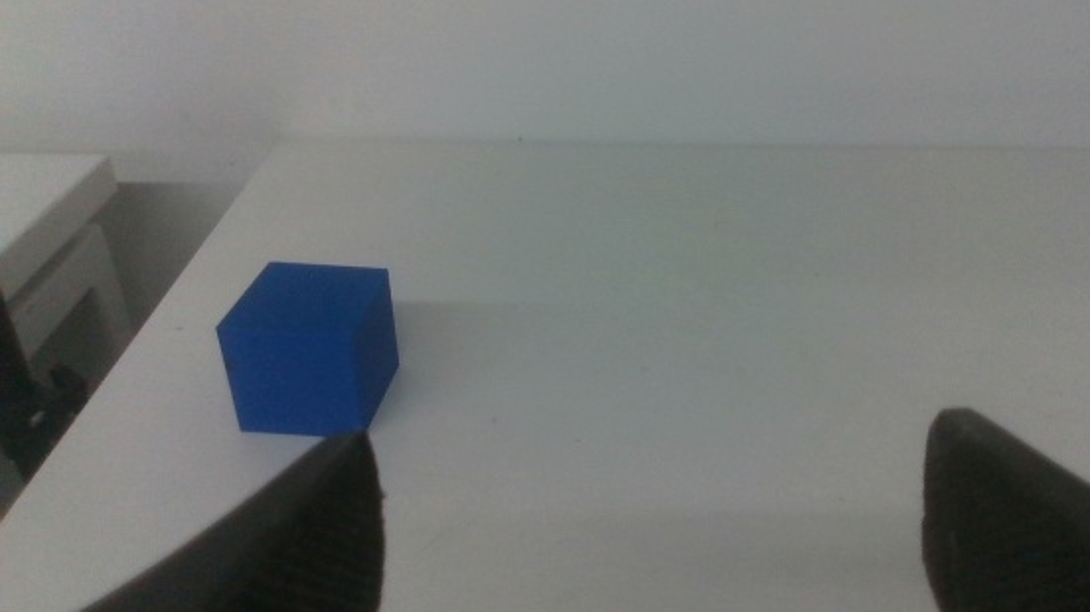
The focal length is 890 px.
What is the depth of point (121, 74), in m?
0.610
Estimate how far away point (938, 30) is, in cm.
59.7
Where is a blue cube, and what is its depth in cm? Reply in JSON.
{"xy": [309, 348], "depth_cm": 34.3}
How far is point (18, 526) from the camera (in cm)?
31.9
